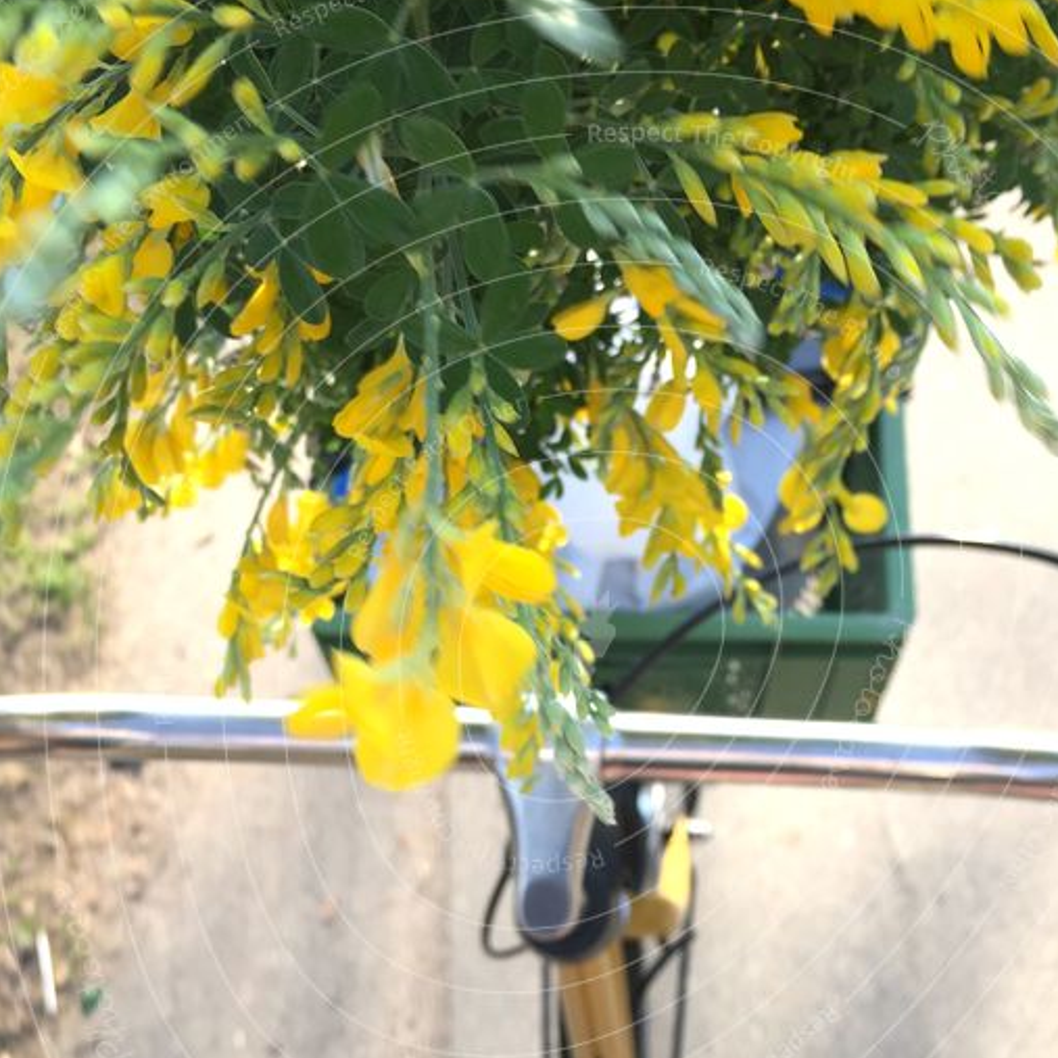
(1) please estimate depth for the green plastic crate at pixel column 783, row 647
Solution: 0.913 metres
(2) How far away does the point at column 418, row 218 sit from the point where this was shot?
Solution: 0.542 metres
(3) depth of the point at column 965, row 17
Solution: 0.538 metres
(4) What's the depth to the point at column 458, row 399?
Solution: 0.561 metres
